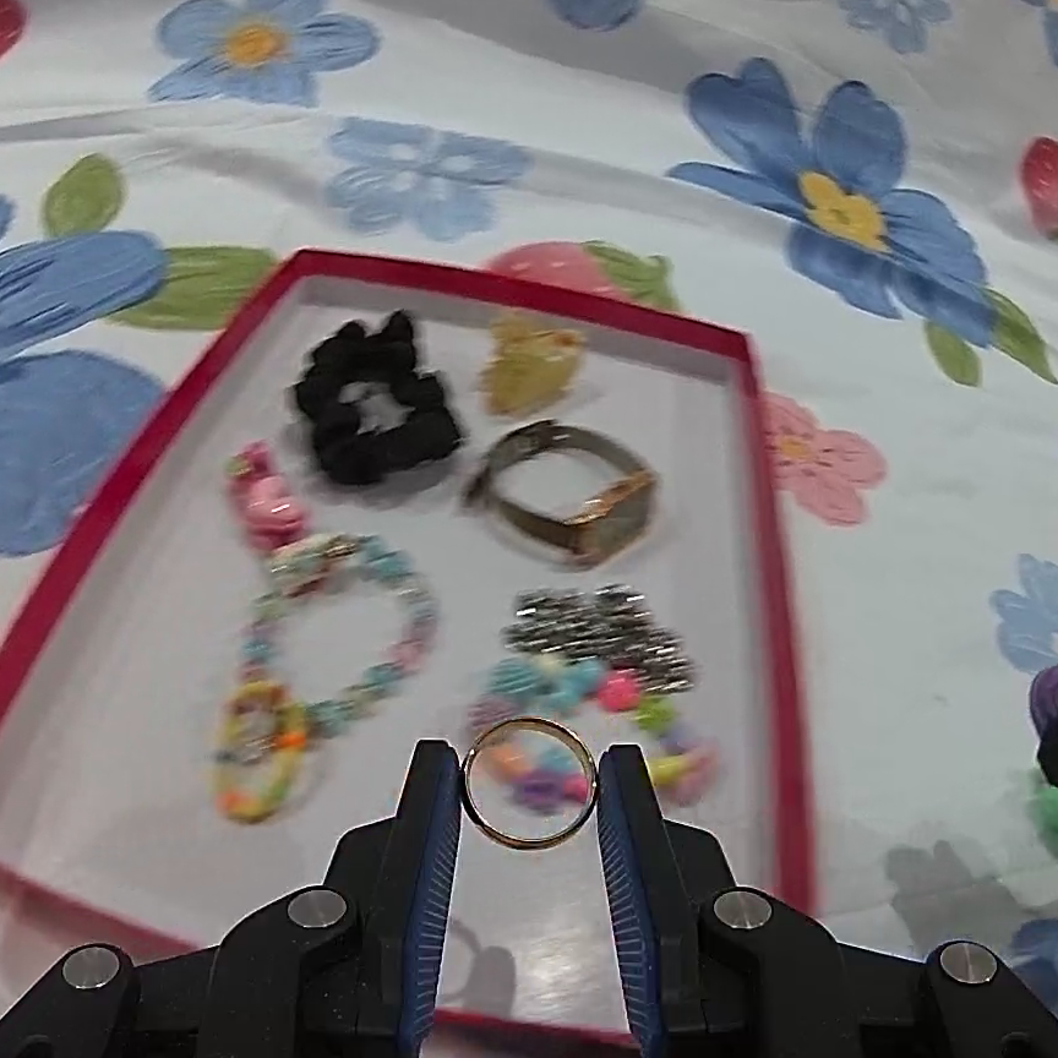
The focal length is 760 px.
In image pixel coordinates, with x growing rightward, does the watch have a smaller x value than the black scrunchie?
no

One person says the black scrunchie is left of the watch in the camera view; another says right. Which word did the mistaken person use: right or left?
right

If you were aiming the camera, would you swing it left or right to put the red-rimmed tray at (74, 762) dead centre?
left

